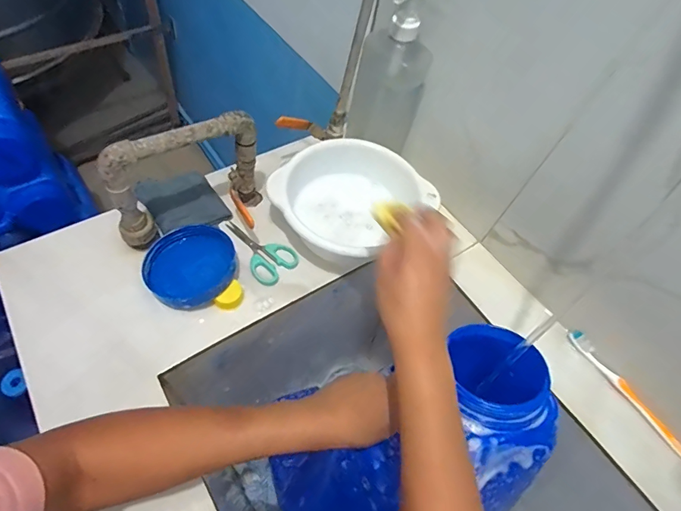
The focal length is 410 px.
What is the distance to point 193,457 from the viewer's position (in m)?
0.326

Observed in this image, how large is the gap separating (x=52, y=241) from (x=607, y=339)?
751mm

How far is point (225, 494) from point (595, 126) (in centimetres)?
82.0

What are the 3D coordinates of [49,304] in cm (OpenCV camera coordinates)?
(-37.9, 6.4, 49.9)

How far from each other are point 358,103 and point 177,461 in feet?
1.673

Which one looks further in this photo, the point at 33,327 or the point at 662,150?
the point at 33,327

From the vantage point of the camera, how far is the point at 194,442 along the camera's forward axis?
0.326m

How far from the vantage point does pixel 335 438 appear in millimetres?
363

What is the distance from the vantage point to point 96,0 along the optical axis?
6.188ft

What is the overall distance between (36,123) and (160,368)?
3.436ft

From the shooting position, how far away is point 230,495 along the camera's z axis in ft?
2.446

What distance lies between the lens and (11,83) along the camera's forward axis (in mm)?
1285

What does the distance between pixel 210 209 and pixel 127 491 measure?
384 mm

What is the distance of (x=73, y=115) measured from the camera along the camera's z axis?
1.893 m

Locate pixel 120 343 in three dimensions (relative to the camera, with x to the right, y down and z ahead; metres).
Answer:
(-0.278, 0.111, 0.492)

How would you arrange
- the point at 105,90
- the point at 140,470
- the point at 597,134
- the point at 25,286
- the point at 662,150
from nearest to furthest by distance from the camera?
the point at 140,470
the point at 662,150
the point at 597,134
the point at 25,286
the point at 105,90

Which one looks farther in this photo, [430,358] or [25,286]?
[25,286]

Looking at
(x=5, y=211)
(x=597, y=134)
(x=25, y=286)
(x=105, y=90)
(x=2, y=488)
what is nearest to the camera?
(x=2, y=488)

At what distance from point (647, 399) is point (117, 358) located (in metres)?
0.653

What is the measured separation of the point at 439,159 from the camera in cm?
64.4

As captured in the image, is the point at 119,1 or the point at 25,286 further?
the point at 119,1

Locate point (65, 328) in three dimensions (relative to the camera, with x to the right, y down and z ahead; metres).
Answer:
(-0.350, 0.093, 0.489)

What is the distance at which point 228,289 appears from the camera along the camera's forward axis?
523 millimetres
